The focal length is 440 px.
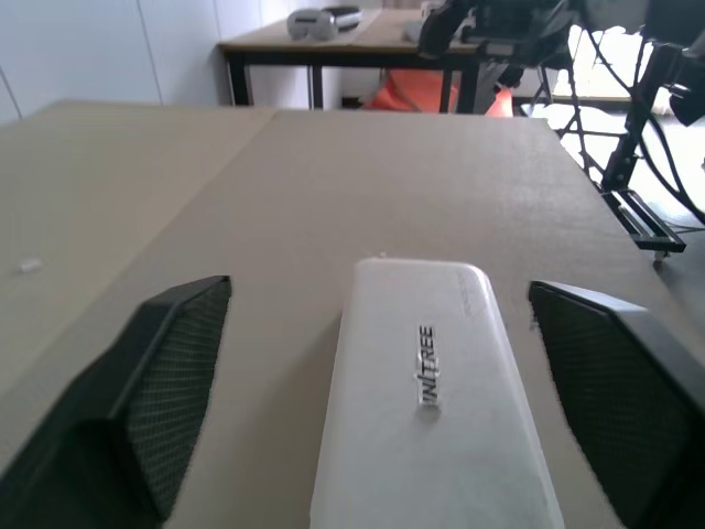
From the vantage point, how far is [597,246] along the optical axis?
33.3 cm

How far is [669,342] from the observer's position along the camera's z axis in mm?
68

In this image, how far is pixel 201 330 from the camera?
8.2 centimetres

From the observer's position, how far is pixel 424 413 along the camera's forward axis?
0.487ft

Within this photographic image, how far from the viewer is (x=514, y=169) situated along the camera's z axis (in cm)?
46.1

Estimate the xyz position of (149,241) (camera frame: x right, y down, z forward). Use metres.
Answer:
(-0.161, -0.019, 0.343)

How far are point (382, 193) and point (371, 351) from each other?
0.258m

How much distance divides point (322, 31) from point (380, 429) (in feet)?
4.191

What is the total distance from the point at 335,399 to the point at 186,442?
0.275ft

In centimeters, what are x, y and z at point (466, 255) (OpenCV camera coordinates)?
(8.3, -0.8, 31.9)

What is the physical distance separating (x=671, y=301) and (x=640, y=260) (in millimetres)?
50

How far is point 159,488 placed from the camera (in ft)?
0.213

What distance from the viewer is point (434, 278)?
0.224m

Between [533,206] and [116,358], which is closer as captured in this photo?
[116,358]

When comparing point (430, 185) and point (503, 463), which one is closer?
point (503, 463)

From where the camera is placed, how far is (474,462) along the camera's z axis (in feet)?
0.435

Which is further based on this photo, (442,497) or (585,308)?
(442,497)

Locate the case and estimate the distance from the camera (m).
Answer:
(430, 397), 0.154 m
